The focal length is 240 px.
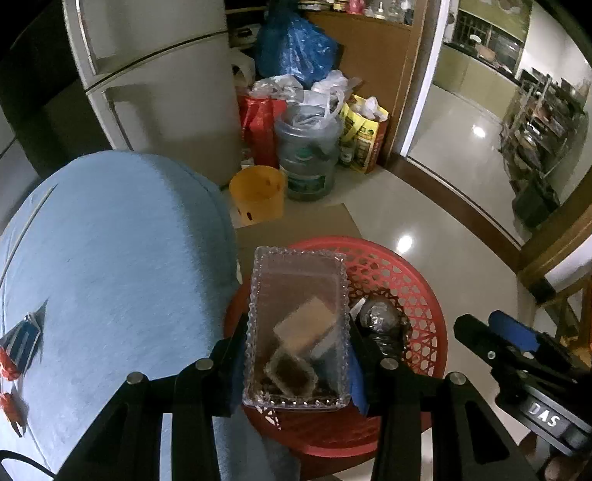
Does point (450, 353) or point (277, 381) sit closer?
point (277, 381)

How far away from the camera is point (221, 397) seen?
0.06 m

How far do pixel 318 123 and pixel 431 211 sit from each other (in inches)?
27.77

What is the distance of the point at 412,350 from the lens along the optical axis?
0.805ft

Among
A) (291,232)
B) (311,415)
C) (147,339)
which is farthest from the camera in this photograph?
(291,232)

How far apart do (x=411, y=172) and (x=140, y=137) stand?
4.297 feet

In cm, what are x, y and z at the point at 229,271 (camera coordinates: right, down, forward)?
(-7.5, 3.4, 25.9)

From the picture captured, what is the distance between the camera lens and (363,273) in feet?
0.99

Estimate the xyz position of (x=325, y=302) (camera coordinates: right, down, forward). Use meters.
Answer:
(0.013, 0.027, 0.099)

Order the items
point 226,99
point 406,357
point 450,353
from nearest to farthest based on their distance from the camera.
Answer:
point 406,357, point 450,353, point 226,99

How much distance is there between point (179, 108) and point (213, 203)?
62.0 centimetres

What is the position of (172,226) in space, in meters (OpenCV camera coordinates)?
(-0.130, -0.016, 0.226)

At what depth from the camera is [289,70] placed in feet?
3.02

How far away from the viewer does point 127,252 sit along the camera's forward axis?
0.21 meters

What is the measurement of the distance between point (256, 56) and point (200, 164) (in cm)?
65.2

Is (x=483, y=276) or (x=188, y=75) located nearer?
(x=188, y=75)

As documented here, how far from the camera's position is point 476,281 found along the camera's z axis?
0.84 meters

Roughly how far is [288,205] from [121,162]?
759mm

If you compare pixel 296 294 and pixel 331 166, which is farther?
pixel 331 166

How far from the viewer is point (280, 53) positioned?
88.0cm

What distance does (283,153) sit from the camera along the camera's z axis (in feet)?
2.91

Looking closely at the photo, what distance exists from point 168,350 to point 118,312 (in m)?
0.07

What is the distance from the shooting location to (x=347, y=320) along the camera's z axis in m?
0.10
